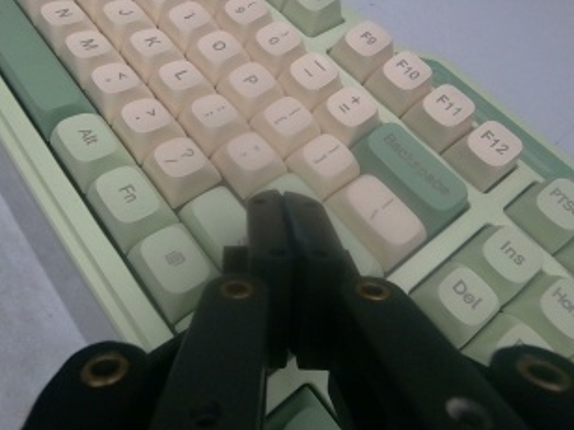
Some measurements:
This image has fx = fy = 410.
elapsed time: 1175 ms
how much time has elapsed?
1175 ms have elapsed.
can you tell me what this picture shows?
a black gripper is reaching over a keyboard with cream and green keys.
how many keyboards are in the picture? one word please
one
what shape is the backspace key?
it's a rectangle with rounded corners.
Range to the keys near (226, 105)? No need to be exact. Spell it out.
Thirteen centimetres
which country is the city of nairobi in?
kenya
